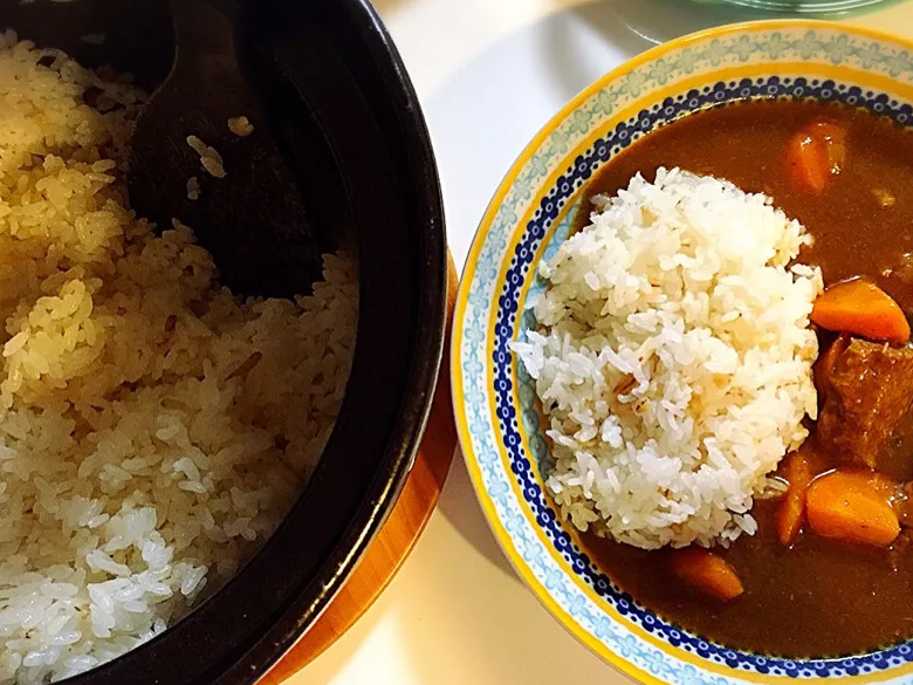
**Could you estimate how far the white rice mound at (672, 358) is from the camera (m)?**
0.422 m

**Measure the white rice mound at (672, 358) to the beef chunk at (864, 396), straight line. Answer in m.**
0.058 m

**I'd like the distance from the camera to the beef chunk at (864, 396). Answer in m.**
0.420 m

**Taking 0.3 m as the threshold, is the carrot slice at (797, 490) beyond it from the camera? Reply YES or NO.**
YES

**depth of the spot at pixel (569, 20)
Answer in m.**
0.473 m

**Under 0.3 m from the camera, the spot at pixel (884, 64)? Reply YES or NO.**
NO

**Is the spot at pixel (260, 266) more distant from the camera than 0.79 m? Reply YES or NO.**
NO

